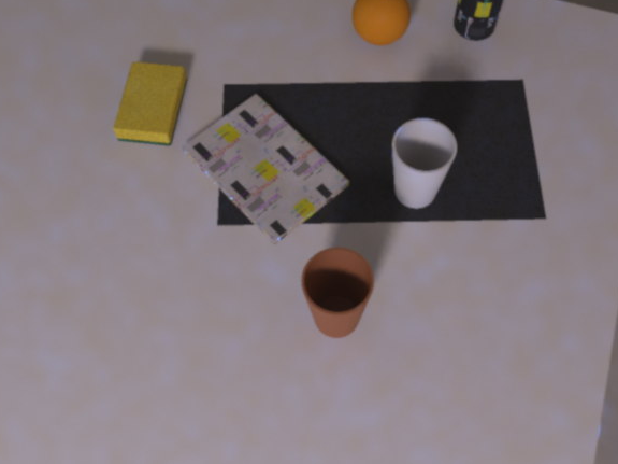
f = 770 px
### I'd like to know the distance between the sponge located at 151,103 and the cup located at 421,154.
14.2 inches

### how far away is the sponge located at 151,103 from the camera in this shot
40.2 inches

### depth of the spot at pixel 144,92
40.5 inches

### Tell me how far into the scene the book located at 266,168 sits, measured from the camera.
39.1 inches

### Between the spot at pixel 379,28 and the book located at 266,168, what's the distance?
9.8 inches

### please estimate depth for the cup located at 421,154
37.8 inches

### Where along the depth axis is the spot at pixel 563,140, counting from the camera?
39.9 inches

